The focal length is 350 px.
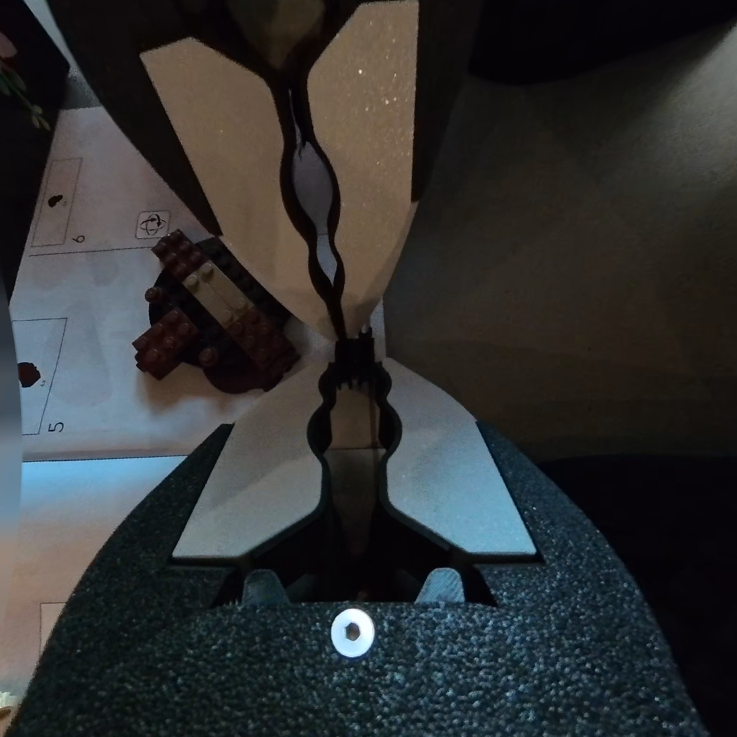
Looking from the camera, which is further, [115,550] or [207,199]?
[207,199]

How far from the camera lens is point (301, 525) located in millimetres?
67

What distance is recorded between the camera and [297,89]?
0.337 feet

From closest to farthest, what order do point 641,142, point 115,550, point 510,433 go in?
point 115,550 → point 510,433 → point 641,142

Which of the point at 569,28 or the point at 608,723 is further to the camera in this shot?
the point at 569,28

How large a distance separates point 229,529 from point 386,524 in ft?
0.103

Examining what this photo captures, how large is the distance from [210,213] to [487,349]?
11.3cm

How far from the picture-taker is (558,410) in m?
0.142

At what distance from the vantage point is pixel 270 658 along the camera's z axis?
45 millimetres

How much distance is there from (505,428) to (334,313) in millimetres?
80

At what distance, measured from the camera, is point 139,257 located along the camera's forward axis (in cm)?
16.9

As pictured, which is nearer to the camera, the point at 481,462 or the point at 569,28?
the point at 481,462

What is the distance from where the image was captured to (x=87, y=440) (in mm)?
140

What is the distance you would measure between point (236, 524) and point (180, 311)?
11.1cm

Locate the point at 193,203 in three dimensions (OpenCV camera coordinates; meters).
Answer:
(-0.048, -0.045, 0.098)

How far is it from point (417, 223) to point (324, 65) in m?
0.093

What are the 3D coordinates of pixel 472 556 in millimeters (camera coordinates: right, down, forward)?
(18, 34, 62)

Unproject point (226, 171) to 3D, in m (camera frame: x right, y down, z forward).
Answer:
(-0.038, -0.051, 0.095)

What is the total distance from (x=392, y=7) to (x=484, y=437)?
0.098 meters

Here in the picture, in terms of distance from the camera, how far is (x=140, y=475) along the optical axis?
0.132 metres

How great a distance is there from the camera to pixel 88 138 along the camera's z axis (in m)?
0.194

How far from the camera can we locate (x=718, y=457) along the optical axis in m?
0.133

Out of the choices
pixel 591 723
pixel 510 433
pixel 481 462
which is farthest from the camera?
pixel 510 433
